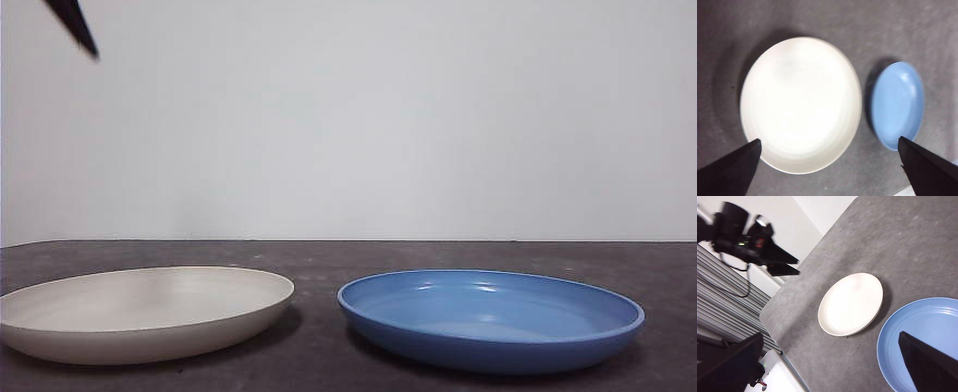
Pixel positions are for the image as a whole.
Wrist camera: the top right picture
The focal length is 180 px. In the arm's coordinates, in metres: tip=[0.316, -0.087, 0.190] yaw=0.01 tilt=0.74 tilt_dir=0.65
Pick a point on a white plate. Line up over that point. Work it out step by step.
White plate: pixel (801, 104)
Going straight down, the gripper lands at: (760, 125)
Error right in the picture ≈ 0.061 m
Error up in the picture ≈ 0.030 m
Picture right, in the arm's axes = (cos(yaw), sin(yaw)) = (cos(0.01), sin(0.01)) = (1.000, 0.010)
Picture up, in the arm's axes = (-sin(yaw), cos(yaw)) = (-0.010, 1.000)
Move = error right · picture right + error up · picture up = 0.061 · (1.000, 0.010) + 0.030 · (-0.010, 1.000) = (0.061, 0.031) m
New position = tip + move = (0.316, -0.087) + (0.061, 0.031) = (0.377, -0.056) m
Length of the move = √(0.061² + 0.031²) = 0.068 m
Already lined up (within 0.02 m)? 0.068 ≥ 0.02, so no
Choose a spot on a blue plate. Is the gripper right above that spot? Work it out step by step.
Blue plate: pixel (897, 104)
Going straight down, the gripper lands at: (760, 125)
Error right in the picture ≈ 0.315 m
Error up in the picture ≈ 0.033 m
Picture right, in the arm's axes = (cos(yaw), sin(yaw)) = (cos(0.01), sin(0.01)) = (1.000, 0.010)
Picture up, in the arm's axes = (-sin(yaw), cos(yaw)) = (-0.010, 1.000)
Move = error right · picture right + error up · picture up = 0.315 · (1.000, 0.010) + 0.033 · (-0.010, 1.000) = (0.315, 0.036) m
New position = tip + move = (0.316, -0.087) + (0.315, 0.036) = (0.631, -0.051) m
Length of the move = √(0.315² + 0.036²) = 0.317 m
Lined up (within 0.02 m)? 0.317 ≥ 0.02, so no
